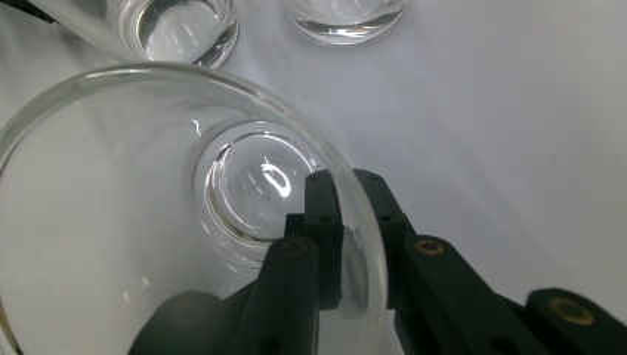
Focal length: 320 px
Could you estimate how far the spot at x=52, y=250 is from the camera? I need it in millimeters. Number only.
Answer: 152
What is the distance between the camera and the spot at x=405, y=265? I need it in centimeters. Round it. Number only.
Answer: 7
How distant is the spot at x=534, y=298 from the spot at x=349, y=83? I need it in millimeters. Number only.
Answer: 121
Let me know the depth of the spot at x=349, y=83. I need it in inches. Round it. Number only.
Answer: 6
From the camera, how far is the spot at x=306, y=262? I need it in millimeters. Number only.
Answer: 68
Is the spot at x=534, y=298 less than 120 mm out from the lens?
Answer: yes
